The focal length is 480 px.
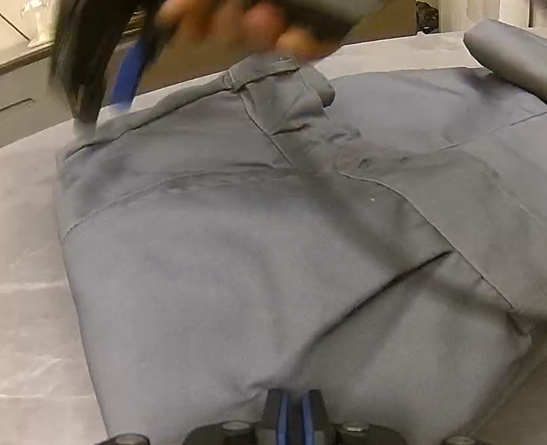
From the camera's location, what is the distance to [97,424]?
0.177m

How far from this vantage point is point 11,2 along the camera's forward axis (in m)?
1.356

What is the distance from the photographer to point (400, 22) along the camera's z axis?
1616mm

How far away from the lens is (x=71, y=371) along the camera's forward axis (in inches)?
7.95

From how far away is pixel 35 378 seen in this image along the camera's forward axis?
0.654 ft

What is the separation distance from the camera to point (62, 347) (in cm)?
21.4

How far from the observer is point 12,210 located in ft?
1.117

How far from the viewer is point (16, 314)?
0.239 meters
